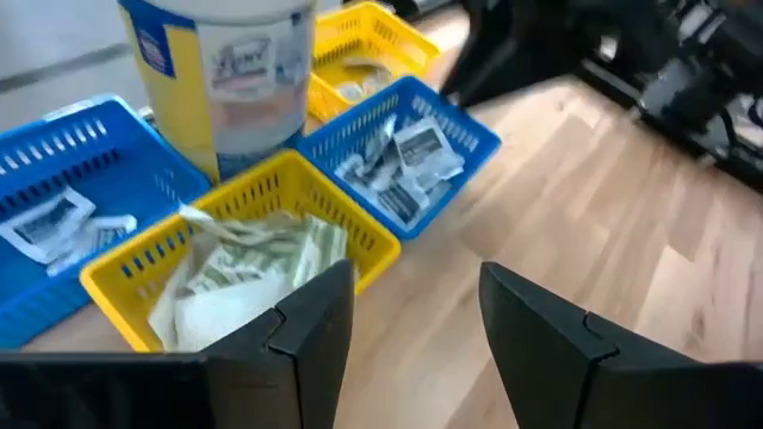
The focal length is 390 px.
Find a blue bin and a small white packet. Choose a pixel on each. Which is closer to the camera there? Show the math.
Blue bin: pixel (409, 100), depth ~ 38.0 cm
Small white packet: pixel (38, 230), depth ~ 26.2 cm
Comparison: 26.2 < 38.0
Closer to the camera: small white packet
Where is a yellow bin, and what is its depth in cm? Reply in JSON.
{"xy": [284, 185], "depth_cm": 29.6}
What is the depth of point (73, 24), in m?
1.607
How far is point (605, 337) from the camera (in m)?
0.064
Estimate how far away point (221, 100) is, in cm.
22.0
